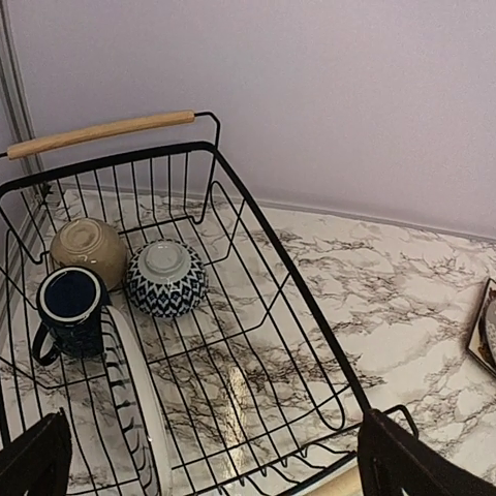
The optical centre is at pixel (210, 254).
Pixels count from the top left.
[request] camera frame (x forward, y right, z down): where is the navy mug relative to the fingertip point, in centimetres?
[reply] 26.9, -15.1, -0.9
